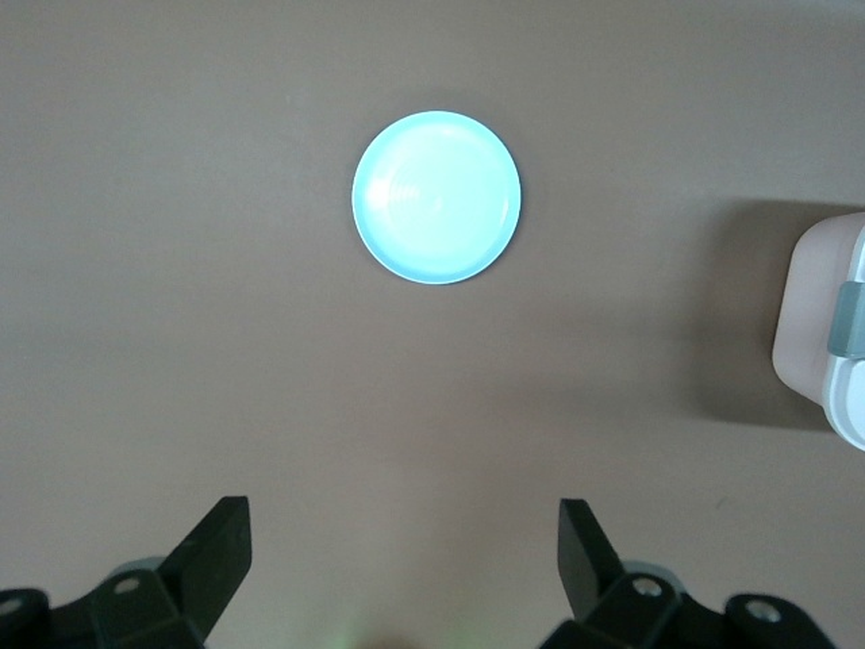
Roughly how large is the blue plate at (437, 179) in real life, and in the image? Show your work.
True span ≈ 18.5 cm
Opposite edges: (436, 111), (436, 283)
Apparent span = 283 − 111 = 172 px
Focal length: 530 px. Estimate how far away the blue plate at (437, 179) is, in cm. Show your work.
Distance = focal length × true span / apparent span = 530 × 18.5 / 172 = 57.0 cm
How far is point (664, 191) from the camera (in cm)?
57.9
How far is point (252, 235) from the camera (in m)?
0.613
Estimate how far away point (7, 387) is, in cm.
66.3
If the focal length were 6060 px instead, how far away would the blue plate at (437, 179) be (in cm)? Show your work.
Distance = focal length × true span / apparent span = 6060 × 18.5 / 172 = 651.8 cm
